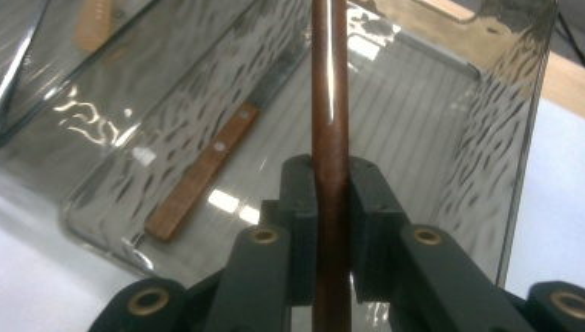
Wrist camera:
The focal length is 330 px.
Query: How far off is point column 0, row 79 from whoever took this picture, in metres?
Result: ~0.210 m.
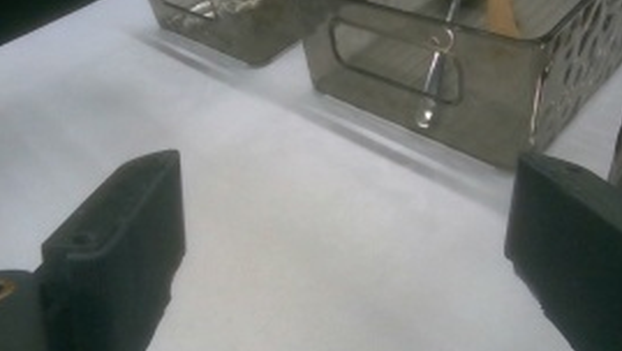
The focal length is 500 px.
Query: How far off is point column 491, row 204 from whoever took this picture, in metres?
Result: ~0.243 m.
